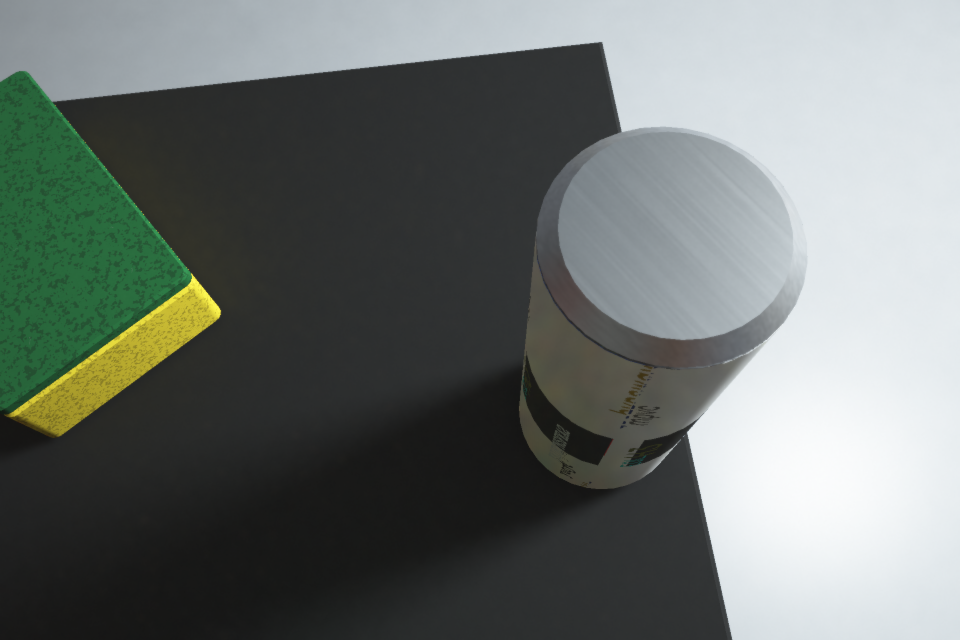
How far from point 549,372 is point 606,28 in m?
1.227

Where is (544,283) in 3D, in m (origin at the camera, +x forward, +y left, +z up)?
(0.161, -0.013, 0.007)

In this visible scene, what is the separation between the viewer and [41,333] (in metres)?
0.258

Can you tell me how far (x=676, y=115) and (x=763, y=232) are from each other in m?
1.152

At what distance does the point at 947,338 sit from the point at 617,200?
3.679ft

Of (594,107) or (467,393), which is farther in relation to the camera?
(594,107)

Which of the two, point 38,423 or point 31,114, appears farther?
point 31,114

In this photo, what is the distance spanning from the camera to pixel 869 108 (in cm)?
124.5

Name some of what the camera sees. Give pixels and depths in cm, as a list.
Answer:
- can [650,297]: 15.4 cm

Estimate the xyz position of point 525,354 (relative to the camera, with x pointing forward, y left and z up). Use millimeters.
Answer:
(222, -12, -9)

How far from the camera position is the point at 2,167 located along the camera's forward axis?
28.0 cm

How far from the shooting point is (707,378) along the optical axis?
0.530 ft

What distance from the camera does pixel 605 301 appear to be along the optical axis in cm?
15.4

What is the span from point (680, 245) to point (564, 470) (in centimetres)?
11.8

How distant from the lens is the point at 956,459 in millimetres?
1047

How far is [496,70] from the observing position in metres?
0.337

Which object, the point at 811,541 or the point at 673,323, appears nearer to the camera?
the point at 673,323

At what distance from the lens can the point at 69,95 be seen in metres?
1.280
